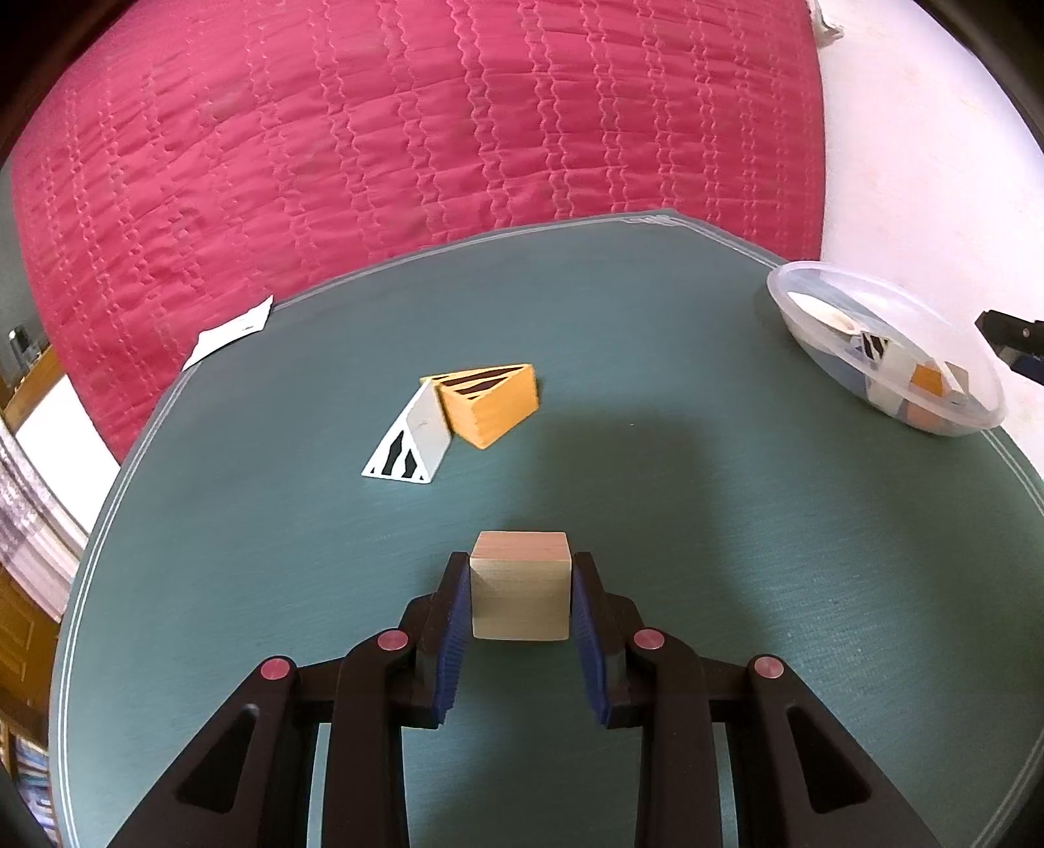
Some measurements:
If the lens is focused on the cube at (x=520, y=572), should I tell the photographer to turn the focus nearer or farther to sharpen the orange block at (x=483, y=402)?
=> farther
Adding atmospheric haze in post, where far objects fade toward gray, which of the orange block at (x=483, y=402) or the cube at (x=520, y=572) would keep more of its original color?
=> the cube
